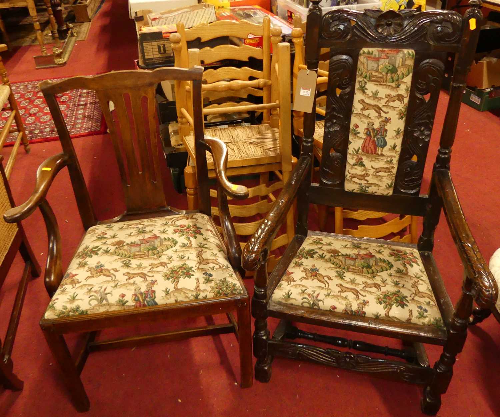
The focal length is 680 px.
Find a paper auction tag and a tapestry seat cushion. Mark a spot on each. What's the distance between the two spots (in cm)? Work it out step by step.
Paper auction tag: pixel (305, 91), depth ~ 199.4 cm
Tapestry seat cushion: pixel (146, 267), depth ~ 193.3 cm
Gap across the image ~ 68.6 cm
Depth gap = 199.4 - 193.3 = 6.1 cm
Total distance = sqrt(gap across the image**2 + depth gap**2) = sqrt(68.6**2 + 6.1**2) = 68.9 cm
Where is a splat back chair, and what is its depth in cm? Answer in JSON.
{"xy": [139, 237], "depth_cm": 204.4}
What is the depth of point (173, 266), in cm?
193.7
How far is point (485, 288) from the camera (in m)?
1.666
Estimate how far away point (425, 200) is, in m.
2.040
